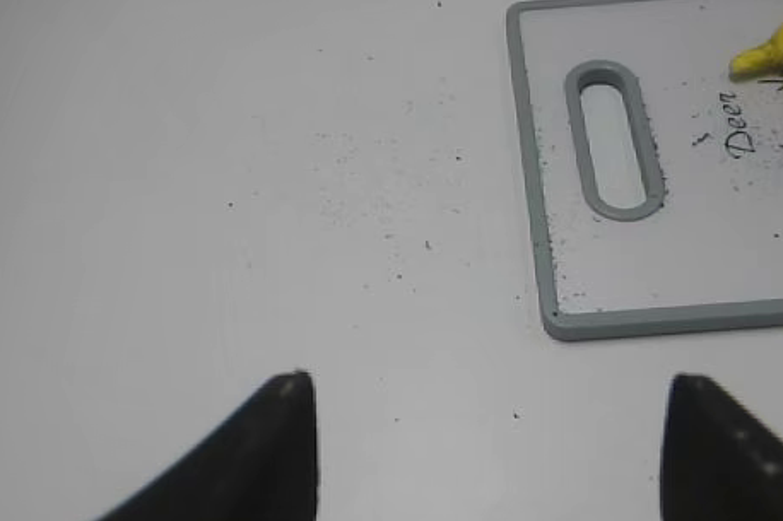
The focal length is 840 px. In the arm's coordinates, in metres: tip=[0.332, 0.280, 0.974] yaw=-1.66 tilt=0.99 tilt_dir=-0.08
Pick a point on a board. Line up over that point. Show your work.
Board: pixel (744, 318)
Going straight down, the gripper lands: below the image
Offset right in the image ≈ 0.113 m
Offset up in the image ≈ 0.139 m
Image right, in the arm's axes = (cos(yaw), sin(yaw)) = (cos(-1.66), sin(-1.66)) = (-0.089, -0.996)
Image up, in the arm's axes = (-sin(yaw), cos(yaw)) = (0.996, -0.089)
Move = offset right * image right + offset up * image up = 0.113 * (-0.089, -0.996) + 0.139 * (0.996, -0.089) = (0.128, -0.125) m
New position = tip + move = (0.332, 0.280) + (0.128, -0.125) = (0.460, 0.155) m
Length of the move = sqrt(0.128^2 + (-0.125)^2) = 0.179 m
Lined up before moving (within 0.02 m)? 0.179 >= 0.02, so no
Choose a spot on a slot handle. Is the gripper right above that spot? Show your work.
Slot handle: pixel (612, 139)
Going straight down, the gripper lands: below the image
Offset right in the image ≈ 0.066 m
Offset up in the image ≈ 0.248 m
Image right, in the arm's axes = (cos(yaw), sin(yaw)) = (cos(-1.66), sin(-1.66)) = (-0.089, -0.996)
Image up, in the arm's axes = (-sin(yaw), cos(yaw)) = (0.996, -0.089)
Move = offset right * image right + offset up * image up = 0.066 * (-0.089, -0.996) + 0.248 * (0.996, -0.089) = (0.241, -0.088) m
New position = tip + move = (0.332, 0.280) + (0.241, -0.088) = (0.573, 0.192) m
Length of the move = sqrt(0.241^2 + (-0.088)^2) = 0.257 m
Lined up (within 0.02 m)? 0.257 >= 0.02, so no
